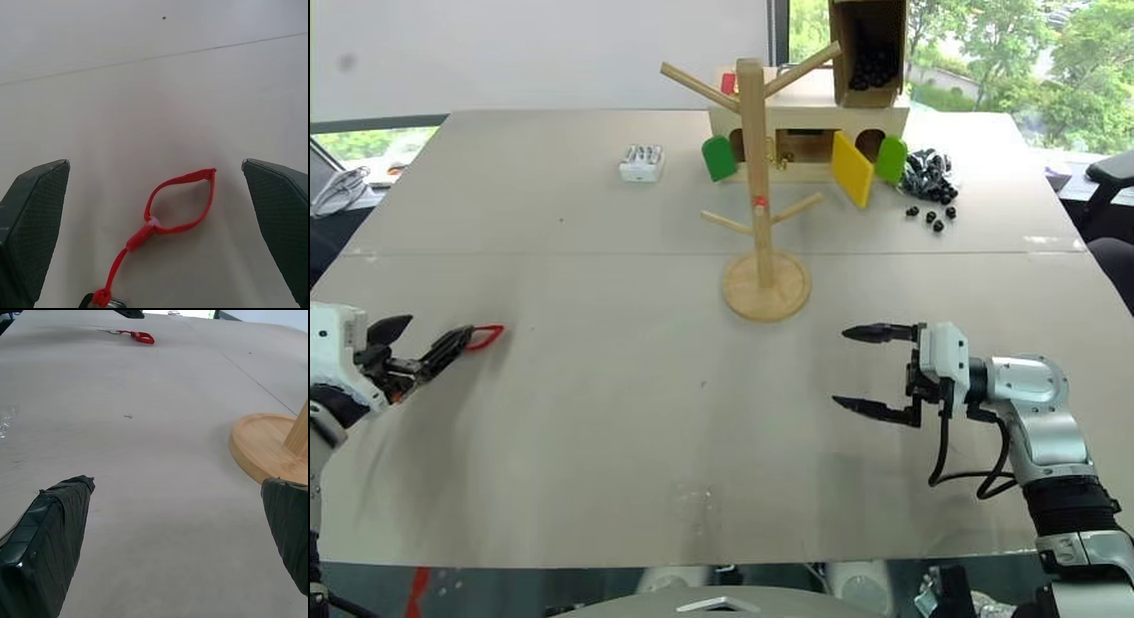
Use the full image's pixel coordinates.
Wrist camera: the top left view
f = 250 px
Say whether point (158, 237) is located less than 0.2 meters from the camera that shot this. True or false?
true
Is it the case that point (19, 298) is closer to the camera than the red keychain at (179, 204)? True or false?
true
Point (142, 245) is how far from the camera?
approx. 107 millimeters
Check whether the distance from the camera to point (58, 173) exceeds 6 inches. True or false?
false
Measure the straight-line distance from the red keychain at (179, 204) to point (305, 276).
approx. 57 millimeters
